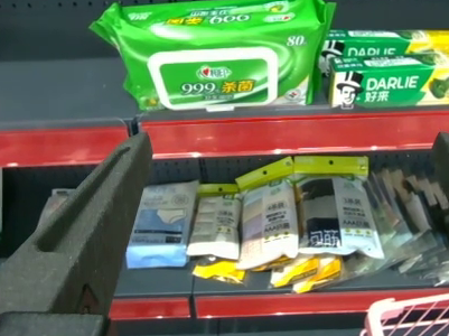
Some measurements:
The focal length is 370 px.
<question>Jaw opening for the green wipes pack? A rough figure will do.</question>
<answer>around 104 millimetres</answer>
